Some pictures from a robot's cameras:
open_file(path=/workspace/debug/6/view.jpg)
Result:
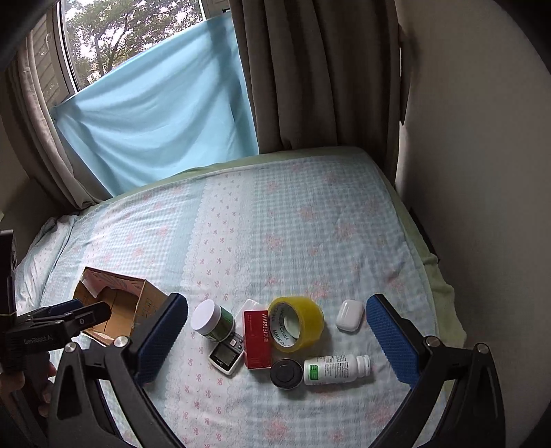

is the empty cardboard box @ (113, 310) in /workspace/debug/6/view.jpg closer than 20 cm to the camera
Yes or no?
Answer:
no
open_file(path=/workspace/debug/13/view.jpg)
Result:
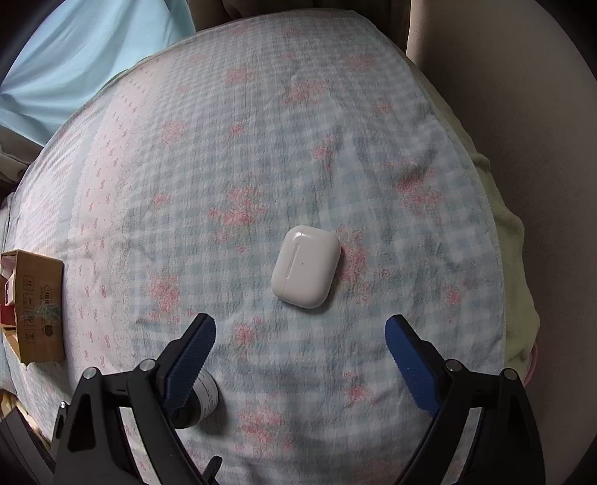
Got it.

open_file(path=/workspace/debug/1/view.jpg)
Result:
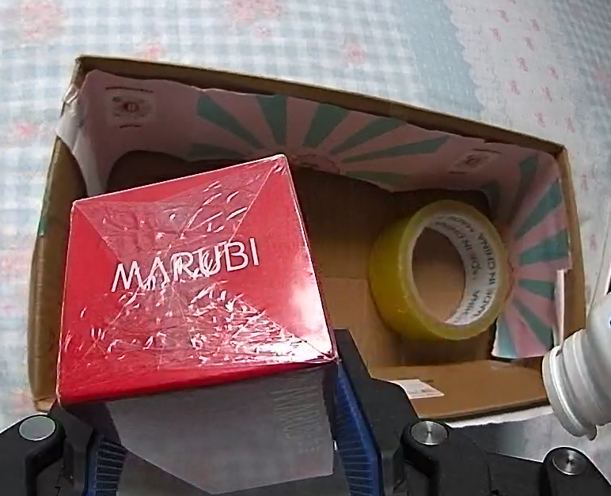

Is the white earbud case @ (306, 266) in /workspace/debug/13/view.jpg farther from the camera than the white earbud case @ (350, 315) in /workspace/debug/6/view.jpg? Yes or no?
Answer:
no
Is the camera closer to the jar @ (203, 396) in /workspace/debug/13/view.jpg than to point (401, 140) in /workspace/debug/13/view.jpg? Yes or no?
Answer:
yes
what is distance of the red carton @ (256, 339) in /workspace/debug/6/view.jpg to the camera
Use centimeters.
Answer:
roughly 32.3 cm
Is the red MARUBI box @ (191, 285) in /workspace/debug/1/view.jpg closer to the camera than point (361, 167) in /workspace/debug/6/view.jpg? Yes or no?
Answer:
yes
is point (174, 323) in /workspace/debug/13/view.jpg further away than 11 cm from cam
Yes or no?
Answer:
yes
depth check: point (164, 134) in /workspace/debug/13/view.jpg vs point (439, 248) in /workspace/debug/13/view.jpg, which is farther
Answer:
point (164, 134) in /workspace/debug/13/view.jpg
